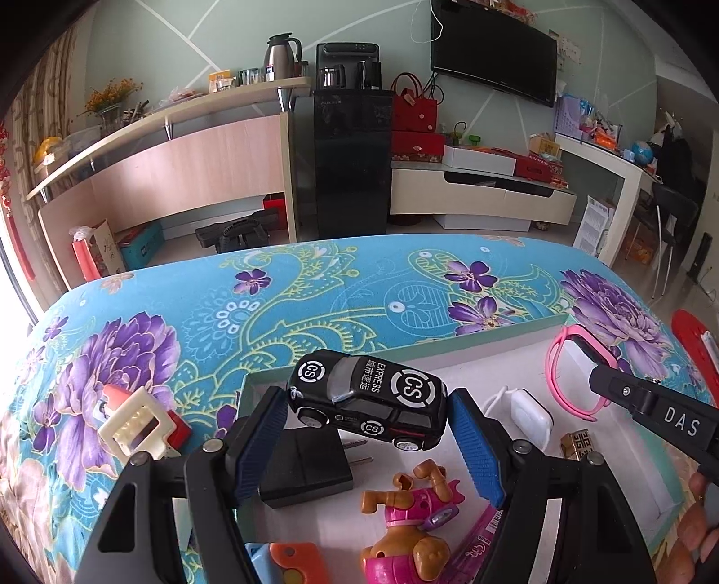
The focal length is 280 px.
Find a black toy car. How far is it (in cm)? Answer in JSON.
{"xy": [360, 394], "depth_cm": 10.3}
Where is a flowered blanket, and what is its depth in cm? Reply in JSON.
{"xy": [183, 331], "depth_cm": 23.3}
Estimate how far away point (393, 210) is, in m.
1.25
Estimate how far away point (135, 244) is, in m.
1.05
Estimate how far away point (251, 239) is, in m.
1.09
